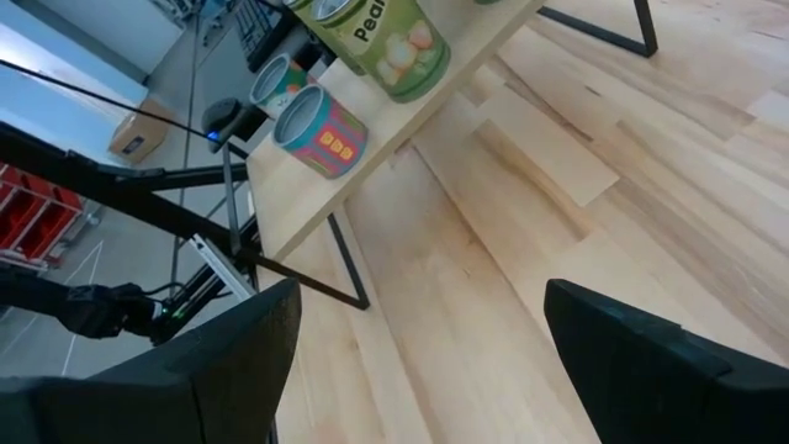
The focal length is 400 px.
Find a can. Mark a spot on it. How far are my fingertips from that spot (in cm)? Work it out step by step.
Where the fingertips would meet: at (430, 293), depth ≈ 10.9 cm
Can: at (318, 131), depth ≈ 32.9 cm
Ahead = object depth - fingertip depth = 32.9 - 10.9 = 22.0 cm
Right of the fingertips ≈ -7.0 cm
Down from the fingertips ≈ -9.6 cm
Straight-line distance = √(ahead² + right² + down²) = √(22.0² + (-7.0)² + (-9.6)²) = 25.0 cm
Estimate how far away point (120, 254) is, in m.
3.914
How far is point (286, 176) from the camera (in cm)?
43.1
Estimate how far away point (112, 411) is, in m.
0.043
